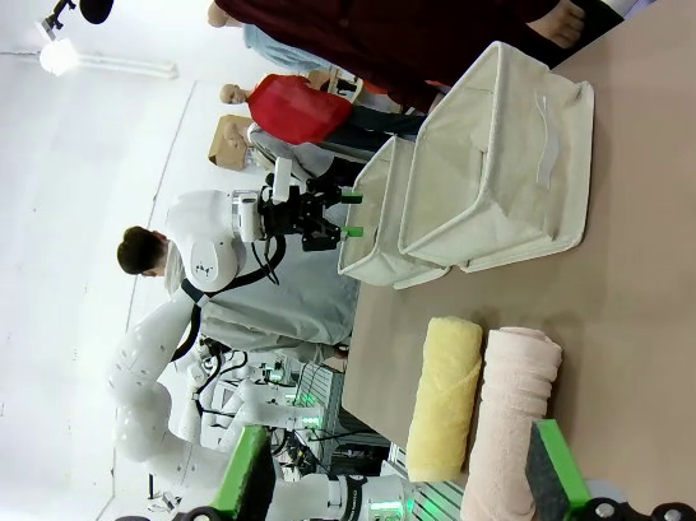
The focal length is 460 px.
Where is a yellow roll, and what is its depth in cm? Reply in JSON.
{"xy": [451, 356], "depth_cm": 59.8}
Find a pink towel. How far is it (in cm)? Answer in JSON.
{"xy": [523, 361], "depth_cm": 44.7}
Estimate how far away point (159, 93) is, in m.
4.297
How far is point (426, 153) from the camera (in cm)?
70.5
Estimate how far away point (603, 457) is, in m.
0.393
